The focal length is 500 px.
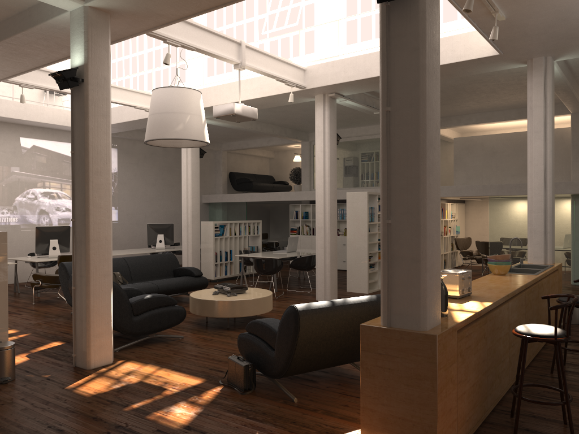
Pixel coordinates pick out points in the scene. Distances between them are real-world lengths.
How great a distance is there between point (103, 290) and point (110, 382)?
1.33m

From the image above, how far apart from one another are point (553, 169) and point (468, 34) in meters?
3.00

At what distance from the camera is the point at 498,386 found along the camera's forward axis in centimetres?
555

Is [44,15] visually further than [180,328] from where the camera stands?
No

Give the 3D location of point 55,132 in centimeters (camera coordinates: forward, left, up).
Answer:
(1674, 782, 282)

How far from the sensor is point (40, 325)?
9714mm

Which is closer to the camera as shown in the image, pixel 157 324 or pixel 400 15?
pixel 400 15

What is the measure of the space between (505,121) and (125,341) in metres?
13.2

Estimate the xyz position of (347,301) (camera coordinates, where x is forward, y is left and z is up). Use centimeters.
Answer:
(584, -68, -98)

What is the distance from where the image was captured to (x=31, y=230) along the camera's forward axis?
16096mm

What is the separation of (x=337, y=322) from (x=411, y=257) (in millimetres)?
1847

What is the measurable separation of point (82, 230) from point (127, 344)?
82.5 inches

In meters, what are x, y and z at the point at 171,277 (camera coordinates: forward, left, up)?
(12.62, 2.98, -1.53)

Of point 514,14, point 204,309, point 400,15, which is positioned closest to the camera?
point 400,15

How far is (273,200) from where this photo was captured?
65.2ft

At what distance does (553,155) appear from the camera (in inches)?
369

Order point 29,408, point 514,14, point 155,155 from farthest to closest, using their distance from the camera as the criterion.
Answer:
point 155,155 → point 514,14 → point 29,408

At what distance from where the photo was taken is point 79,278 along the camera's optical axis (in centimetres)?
697

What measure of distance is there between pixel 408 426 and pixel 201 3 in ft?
19.0

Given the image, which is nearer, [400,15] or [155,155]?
[400,15]

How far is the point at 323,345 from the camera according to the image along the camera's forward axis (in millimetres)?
5698

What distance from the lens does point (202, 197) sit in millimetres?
22211

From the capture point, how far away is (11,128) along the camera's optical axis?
15.6 meters
